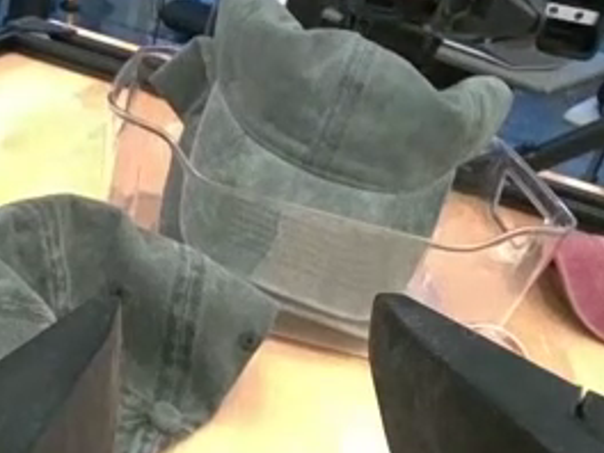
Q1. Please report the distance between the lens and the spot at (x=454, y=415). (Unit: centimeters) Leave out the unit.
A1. 8.7

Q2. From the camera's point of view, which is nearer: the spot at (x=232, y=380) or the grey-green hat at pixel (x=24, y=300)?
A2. grey-green hat at pixel (x=24, y=300)

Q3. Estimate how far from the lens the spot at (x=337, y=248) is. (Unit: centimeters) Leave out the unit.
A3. 40.9

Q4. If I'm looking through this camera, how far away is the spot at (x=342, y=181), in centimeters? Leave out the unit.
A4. 43.5

